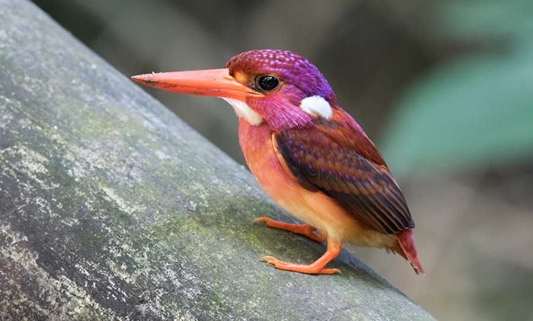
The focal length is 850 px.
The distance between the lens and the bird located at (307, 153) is 25.9 centimetres.
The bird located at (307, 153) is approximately 4.4 centimetres in width.
